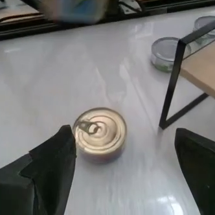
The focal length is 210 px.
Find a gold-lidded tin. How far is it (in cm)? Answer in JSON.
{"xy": [100, 132], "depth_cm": 33.0}
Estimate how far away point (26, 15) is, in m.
0.646
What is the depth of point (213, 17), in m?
0.542
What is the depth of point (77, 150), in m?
0.362
